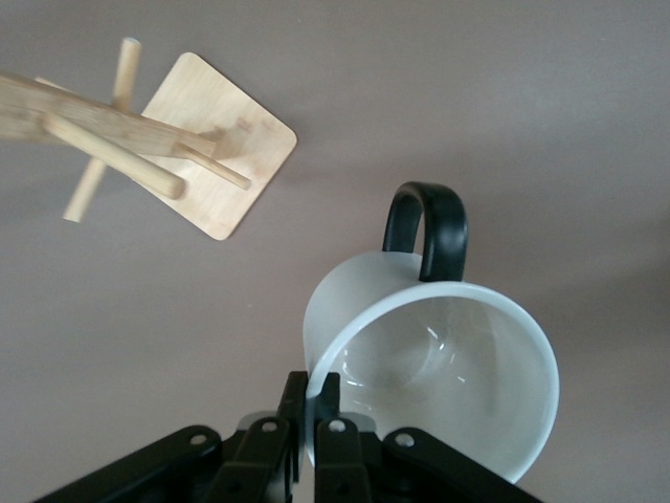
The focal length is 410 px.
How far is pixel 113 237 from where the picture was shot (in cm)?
50.2

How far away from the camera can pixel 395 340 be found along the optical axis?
0.22 m

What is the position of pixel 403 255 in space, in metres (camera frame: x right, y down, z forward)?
(0.030, 0.000, 0.187)

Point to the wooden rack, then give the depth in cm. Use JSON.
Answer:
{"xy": [158, 137], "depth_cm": 31.6}

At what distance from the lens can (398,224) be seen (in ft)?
0.62

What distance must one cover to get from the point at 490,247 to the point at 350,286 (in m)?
0.40

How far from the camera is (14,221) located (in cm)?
49.4

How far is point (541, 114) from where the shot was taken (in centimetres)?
49.0

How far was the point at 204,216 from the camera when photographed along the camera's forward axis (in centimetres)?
48.9

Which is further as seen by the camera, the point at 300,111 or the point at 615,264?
the point at 615,264

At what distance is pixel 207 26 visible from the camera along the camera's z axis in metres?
0.46

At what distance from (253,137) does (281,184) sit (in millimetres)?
63

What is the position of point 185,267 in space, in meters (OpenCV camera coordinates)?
(-0.193, 0.015, 0.511)

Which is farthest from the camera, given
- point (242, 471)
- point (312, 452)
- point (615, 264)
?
point (615, 264)

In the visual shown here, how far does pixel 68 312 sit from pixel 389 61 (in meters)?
0.51

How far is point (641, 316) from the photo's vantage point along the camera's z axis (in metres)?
0.55

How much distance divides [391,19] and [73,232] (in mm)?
460

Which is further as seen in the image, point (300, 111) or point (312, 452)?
point (300, 111)
